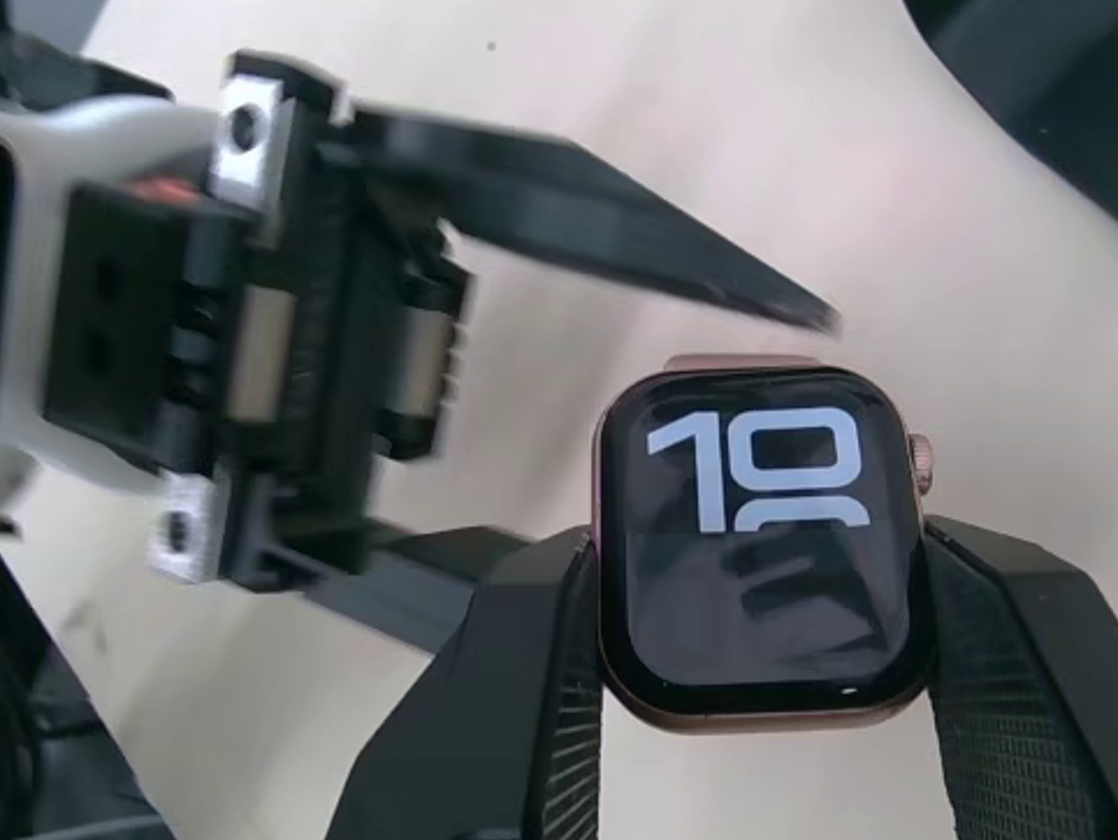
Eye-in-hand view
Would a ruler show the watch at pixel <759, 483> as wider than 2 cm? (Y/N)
Y

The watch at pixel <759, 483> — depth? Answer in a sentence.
In this image, the depth of the watch at pixel <759, 483> is roughly 9.8 cm.

